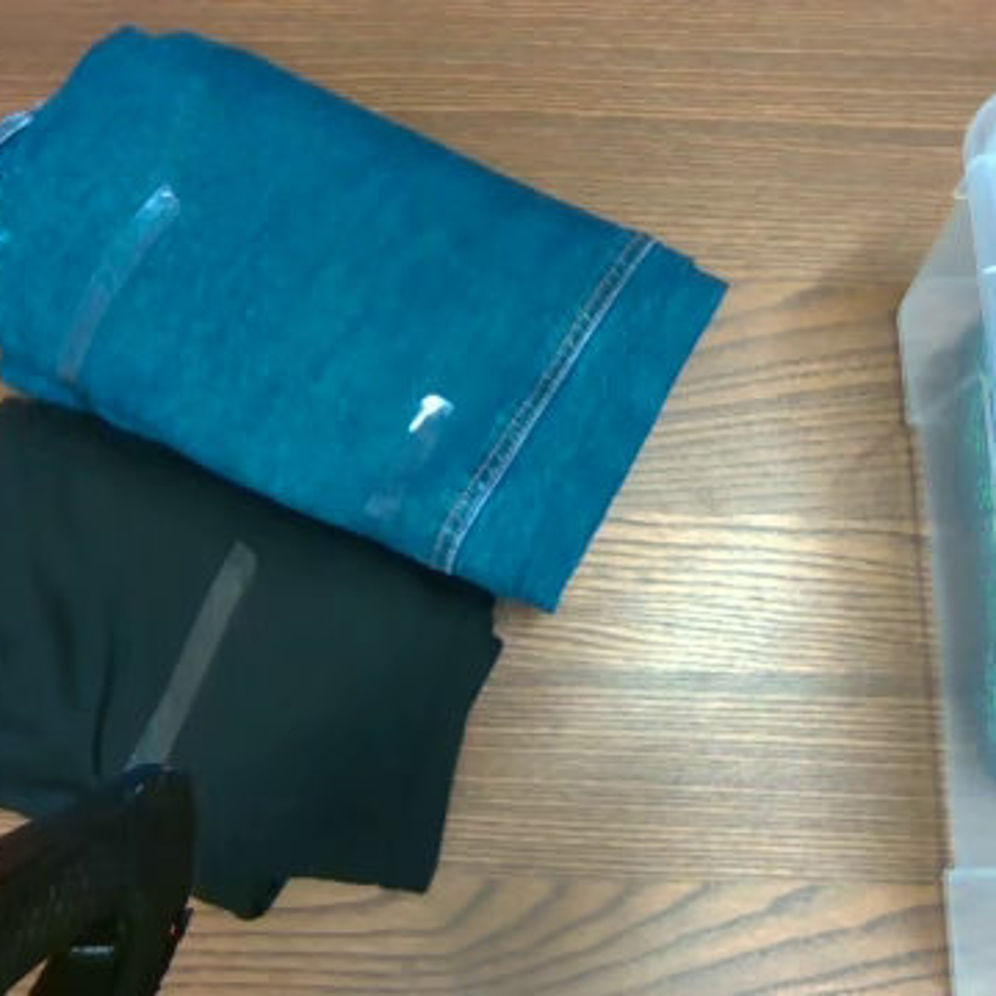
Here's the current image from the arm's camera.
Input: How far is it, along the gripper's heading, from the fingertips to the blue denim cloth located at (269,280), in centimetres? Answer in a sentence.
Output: Moving straight along its axis, the tool tip reaches the level of the blue denim cloth located at (269,280) after 31.1 cm.
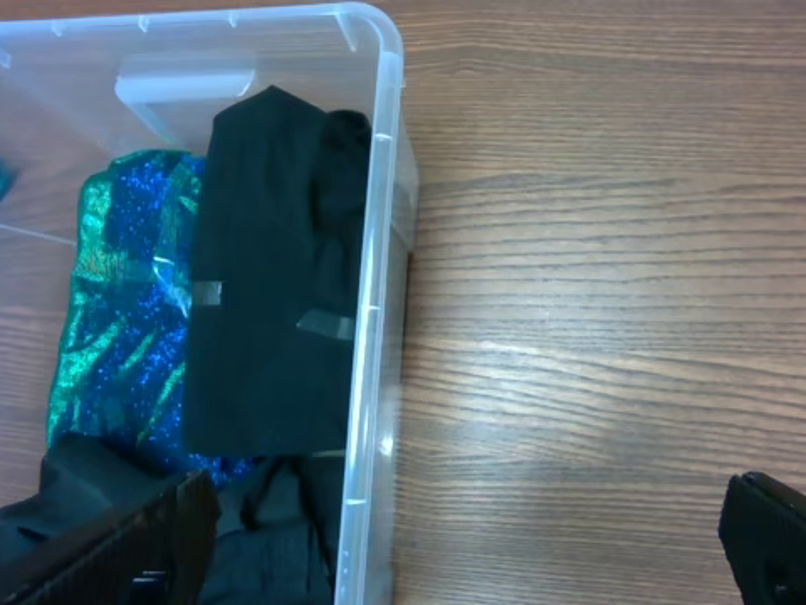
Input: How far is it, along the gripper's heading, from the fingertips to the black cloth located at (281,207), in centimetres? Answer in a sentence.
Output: Moving straight along its axis, the tool tip reaches the level of the black cloth located at (281,207) after 21.6 cm.
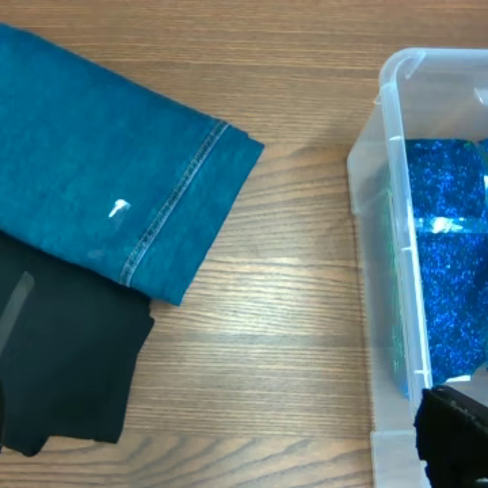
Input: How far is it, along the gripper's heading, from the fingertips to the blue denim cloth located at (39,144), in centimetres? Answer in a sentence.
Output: Moving straight along its axis, the tool tip reaches the level of the blue denim cloth located at (39,144) after 31.0 cm.
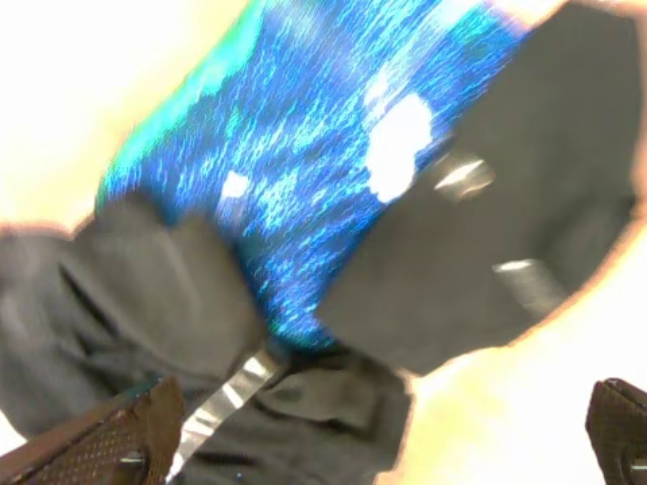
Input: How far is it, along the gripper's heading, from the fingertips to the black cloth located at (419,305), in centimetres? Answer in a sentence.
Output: Moving straight along its axis, the tool tip reaches the level of the black cloth located at (419,305) after 10.4 cm.
